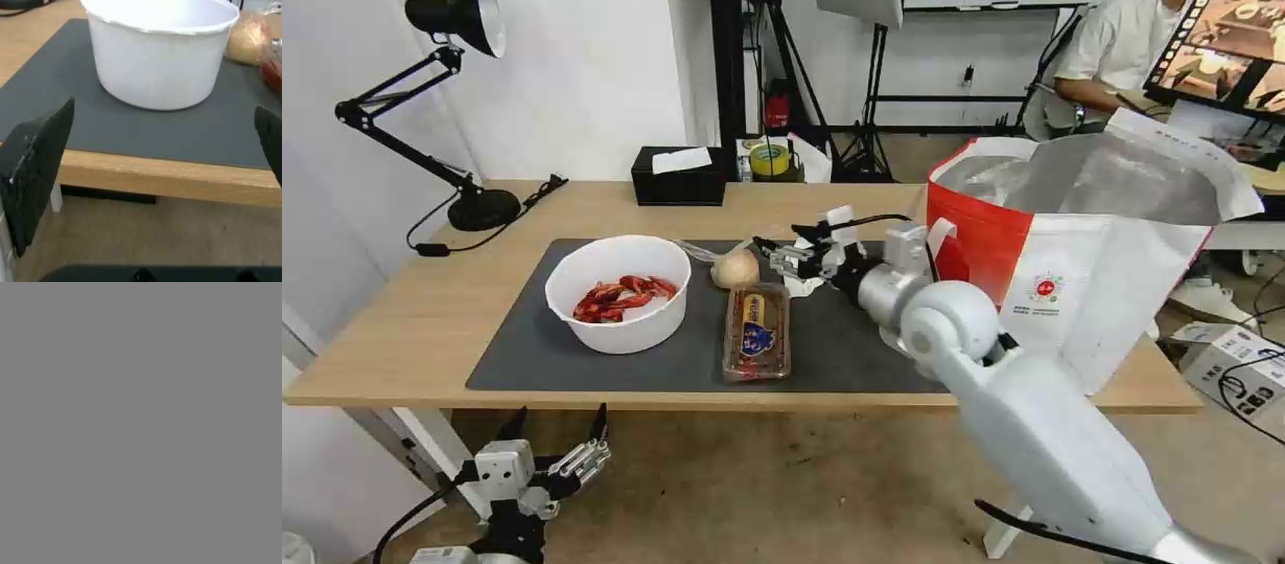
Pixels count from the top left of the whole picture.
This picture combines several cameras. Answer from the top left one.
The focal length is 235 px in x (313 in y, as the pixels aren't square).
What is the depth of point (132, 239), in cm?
111.4
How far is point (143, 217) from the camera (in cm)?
119.1
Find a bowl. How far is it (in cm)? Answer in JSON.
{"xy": [160, 44], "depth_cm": 27.9}
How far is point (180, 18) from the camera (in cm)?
44.7
